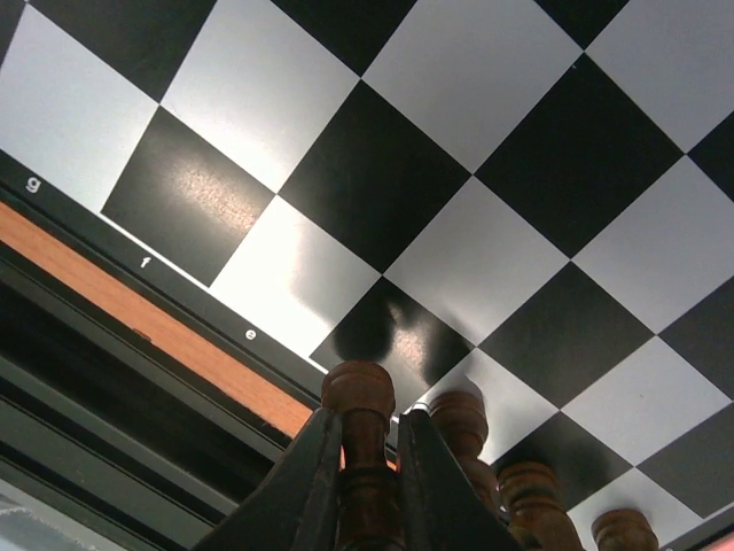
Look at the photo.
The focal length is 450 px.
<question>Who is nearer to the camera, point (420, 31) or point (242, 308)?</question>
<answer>point (420, 31)</answer>
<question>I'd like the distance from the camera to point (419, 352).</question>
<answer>11.9 centimeters</answer>
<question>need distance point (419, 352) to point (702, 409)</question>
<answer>7.8 centimeters</answer>
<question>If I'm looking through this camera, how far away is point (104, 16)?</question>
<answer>9.2 centimeters</answer>
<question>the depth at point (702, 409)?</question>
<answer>12.0 centimeters</answer>
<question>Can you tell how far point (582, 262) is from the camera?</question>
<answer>10.6 centimeters</answer>
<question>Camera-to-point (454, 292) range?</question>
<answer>11.1 centimeters</answer>
